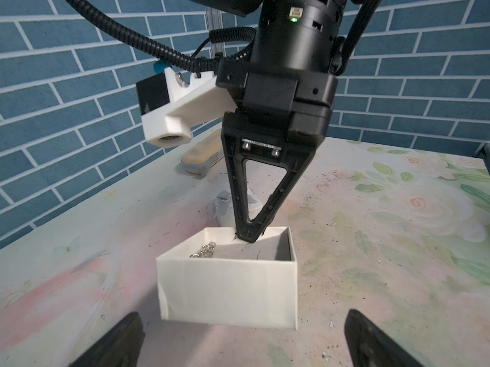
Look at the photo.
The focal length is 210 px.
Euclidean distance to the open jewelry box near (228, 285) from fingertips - 0.6 inches
